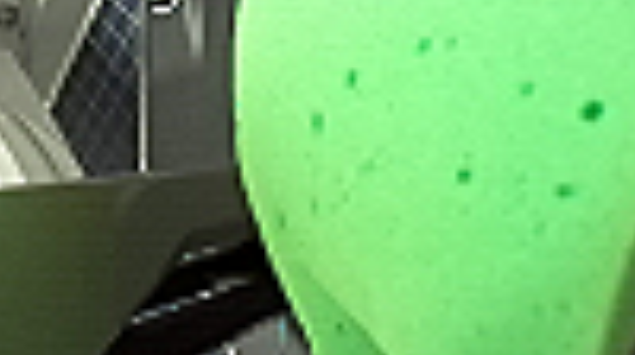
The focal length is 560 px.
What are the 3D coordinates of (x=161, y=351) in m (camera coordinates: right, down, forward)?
(-0.056, 0.063, 0.208)

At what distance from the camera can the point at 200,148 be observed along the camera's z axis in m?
0.606

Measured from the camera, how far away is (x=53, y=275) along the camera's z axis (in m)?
0.162

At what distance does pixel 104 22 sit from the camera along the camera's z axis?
108.5cm

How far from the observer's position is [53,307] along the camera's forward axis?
161mm

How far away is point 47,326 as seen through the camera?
15.9cm

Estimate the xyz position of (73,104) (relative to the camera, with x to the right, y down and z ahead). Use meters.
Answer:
(-0.492, -0.149, 1.155)

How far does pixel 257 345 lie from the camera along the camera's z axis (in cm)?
56.0

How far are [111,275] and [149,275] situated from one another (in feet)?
0.046

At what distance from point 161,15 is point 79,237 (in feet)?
1.716

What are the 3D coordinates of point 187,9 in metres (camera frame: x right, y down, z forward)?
(-0.143, -0.187, 0.617)

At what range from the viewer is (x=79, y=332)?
167mm

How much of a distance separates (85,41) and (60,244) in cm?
107.2

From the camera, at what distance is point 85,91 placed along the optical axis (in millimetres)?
1130

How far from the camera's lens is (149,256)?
19.0 centimetres
